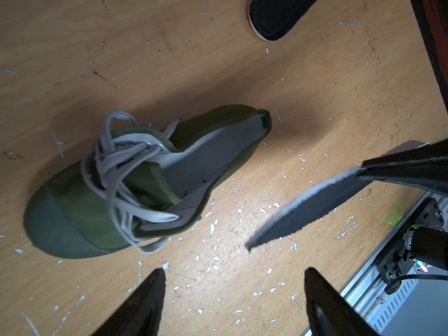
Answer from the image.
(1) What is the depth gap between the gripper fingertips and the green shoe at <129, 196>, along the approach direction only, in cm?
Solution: It's 6.7 cm.
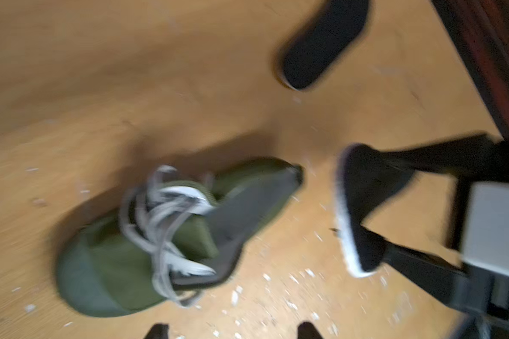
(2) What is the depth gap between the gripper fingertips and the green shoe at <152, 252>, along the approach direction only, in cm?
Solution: It's 12.8 cm.
